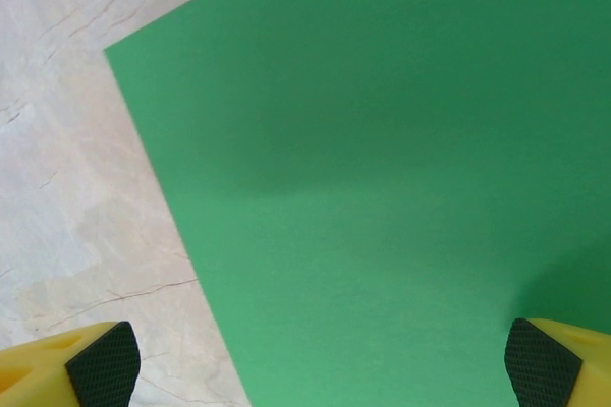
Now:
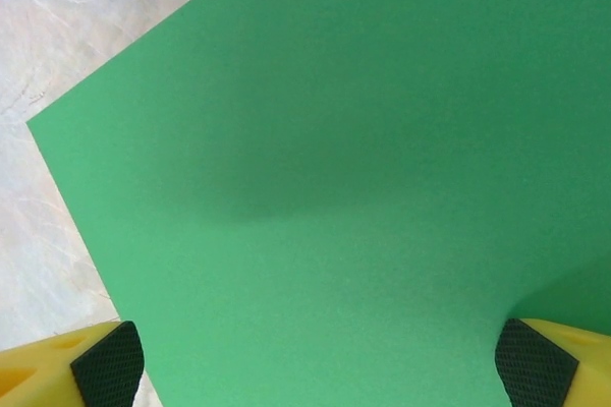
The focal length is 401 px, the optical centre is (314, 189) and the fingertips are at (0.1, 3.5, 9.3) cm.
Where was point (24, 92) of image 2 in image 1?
[108, 9]
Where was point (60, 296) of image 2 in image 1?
[123, 253]
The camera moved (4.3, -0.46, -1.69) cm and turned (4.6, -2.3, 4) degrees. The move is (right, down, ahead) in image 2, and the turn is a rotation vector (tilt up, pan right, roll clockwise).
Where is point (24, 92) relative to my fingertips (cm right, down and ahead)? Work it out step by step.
Same point in image 1: (108, 9)
Lens distortion: small
Corrected for the turn = (108, 9) rotated by (-4.6, 2.3, -4) degrees = (123, 63)
Parallax in x = 123 - 24 = 99 px
Pixels from centre = 123 - 314 = -191 px
Depth = (focal length · move right - pixels from centre · move ahead) / parallax = (401 · 4.3 - (-191) · (-1.69)) / 99 = (1724.3 - 322.79) / 99 = 1401.51 / 99 = 14.2 cm
Right of the camera = (x - centre x) · depth / focal length = (24 - 314) · 14.2 / 401 = -10.3 cm
Down from the camera = (y - centre y) · depth / focal length = (92 - 189) · 14.2 / 401 = -3.4 cm
From the fingertips = (right, down, depth) - fingertips = (-10.3, -3.4, 14.2) - (0.1, 3.5, 9.3) = (-10.4, -6.9, 4.9) cm
Between the fingers? no
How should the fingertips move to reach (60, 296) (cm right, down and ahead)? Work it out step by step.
Same point in image 1: (123, 253)
Lens distortion: small
Corrected for the turn = (123, 253) rotated by (-4.6, 2.3, -4) degrees = (145, 298)
Parallax in x = 145 - 60 = 85 px
Pixels from centre = 145 - 314 = -169 px
Depth = (focal length · move right - pixels from centre · move ahead) / parallax = (401 · 4.3 - (-169) · (-1.69)) / 85 = (1724.3 - 285.61) / 85 = 1438.69 / 85 = 16.9 cm
Right of the camera ≈ -10.9 cm
Down from the camera ≈ 4.5 cm
From the fingertips = (right, down, depth) - fingertips = (-10.9, 4.5, 16.9) - (0.1, 3.5, 9.3) = (-11.0, 1.0, 7.6) cm
Between the fingers? no
